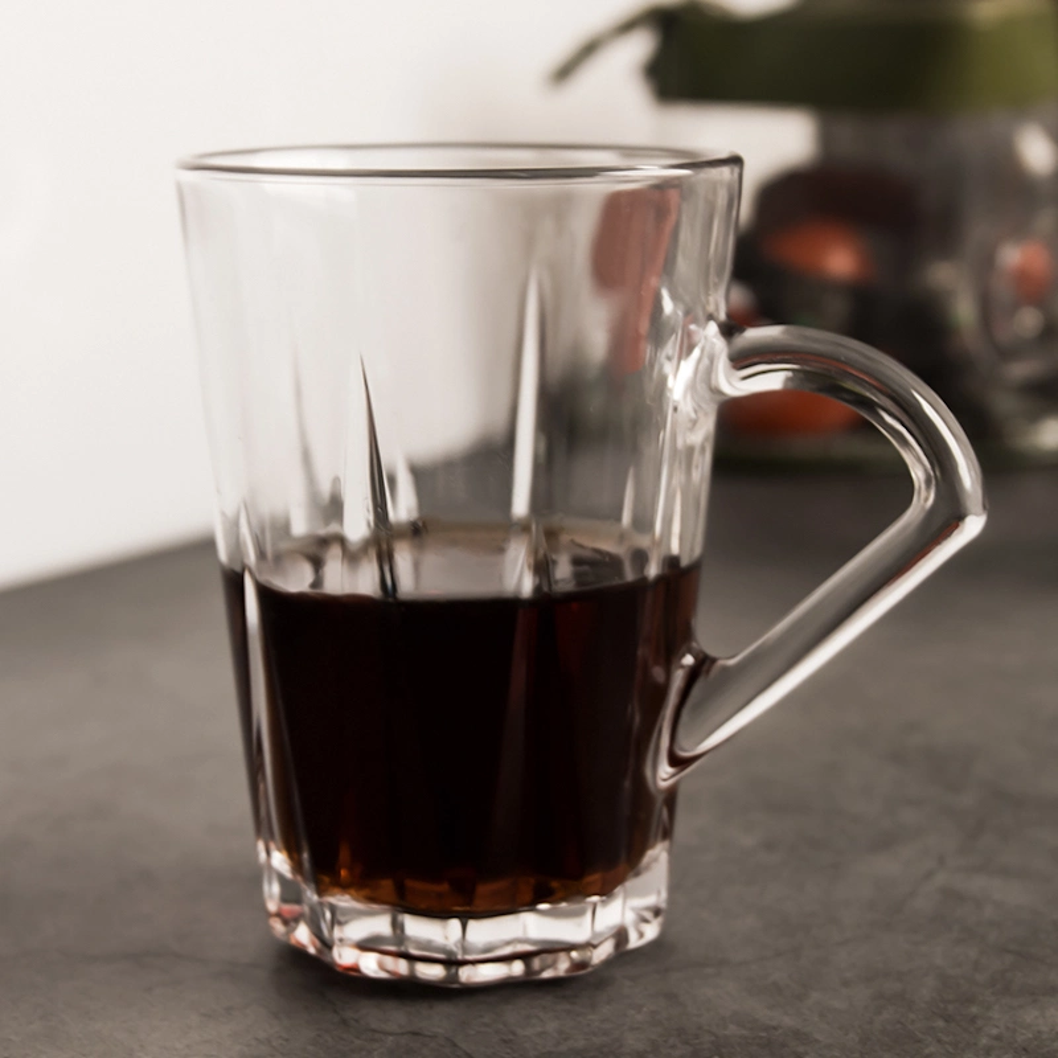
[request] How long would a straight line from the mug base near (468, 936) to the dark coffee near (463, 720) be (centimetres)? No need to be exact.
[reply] Approximately 3 centimeters
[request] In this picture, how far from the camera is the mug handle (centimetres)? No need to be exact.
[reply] Approximately 34 centimeters
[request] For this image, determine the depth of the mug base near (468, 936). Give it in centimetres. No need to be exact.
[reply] Approximately 34 centimeters
